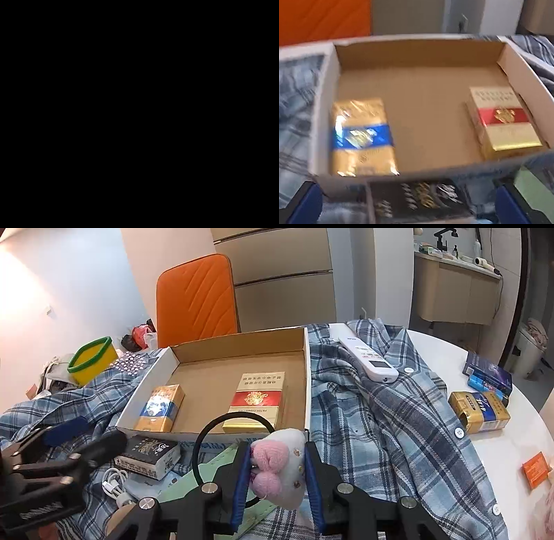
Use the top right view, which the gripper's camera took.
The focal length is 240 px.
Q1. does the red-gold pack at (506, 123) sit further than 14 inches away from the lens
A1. Nope.

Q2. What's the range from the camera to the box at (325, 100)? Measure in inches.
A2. Along the camera's viewing axis, the box at (325, 100) is 8.9 inches out.

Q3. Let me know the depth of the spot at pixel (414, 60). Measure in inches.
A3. The scene depth at the spot at pixel (414, 60) is 12.3 inches.

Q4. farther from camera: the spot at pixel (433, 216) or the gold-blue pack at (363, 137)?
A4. Of the two, the spot at pixel (433, 216) and the gold-blue pack at (363, 137), the farther is the gold-blue pack at (363, 137).

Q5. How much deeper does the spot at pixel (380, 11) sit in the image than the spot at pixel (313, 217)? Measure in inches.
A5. The difference in camera distance, the spot at pixel (380, 11) minus the spot at pixel (313, 217), is 34.2 inches.

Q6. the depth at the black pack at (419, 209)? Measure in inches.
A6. From the viewpoint of this photo, the black pack at (419, 209) is 5.5 inches away.

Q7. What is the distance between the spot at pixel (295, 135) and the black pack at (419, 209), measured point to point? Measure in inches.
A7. The segment joining the spot at pixel (295, 135) and the black pack at (419, 209) has a length of 6.4 inches.

